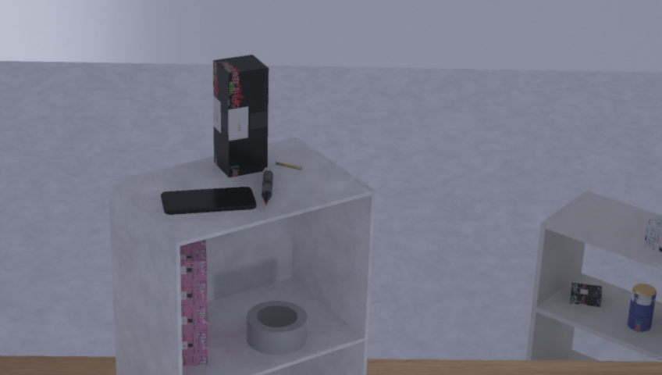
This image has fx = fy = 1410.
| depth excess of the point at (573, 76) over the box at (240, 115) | 15.3 feet |
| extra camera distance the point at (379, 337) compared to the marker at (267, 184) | 7.9 feet |
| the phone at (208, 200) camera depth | 7.9 feet |
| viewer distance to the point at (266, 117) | 8.2 feet |
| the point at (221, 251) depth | 8.8 feet |
